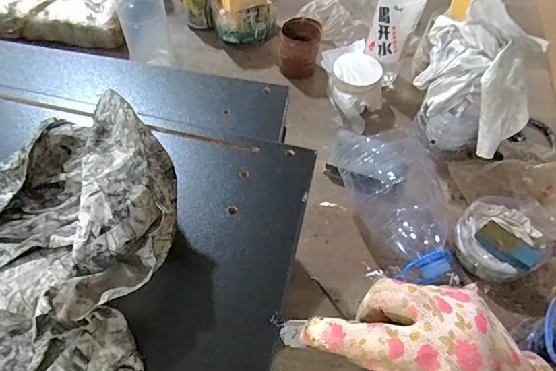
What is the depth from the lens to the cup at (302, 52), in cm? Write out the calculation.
Edges: (303, 16), (295, 79)
Real size across the view ≈ 10.3 cm
Size in the image = √((303 - 295)² + (79 - 16)²) = 64 px
Focal length ≈ 400 px
Depth = focal length × real size / size in the image = 400 × 10.3 / 64 = 64.4 cm
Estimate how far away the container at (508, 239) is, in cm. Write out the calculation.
Edges: (454, 240), (549, 240)
Real size across the view ≈ 12.0 cm
Size in the image = 549 - 454 = 95 px
Depth = focal length × real size / size in the image = 400 × 12.0 / 95 = 50.5 cm
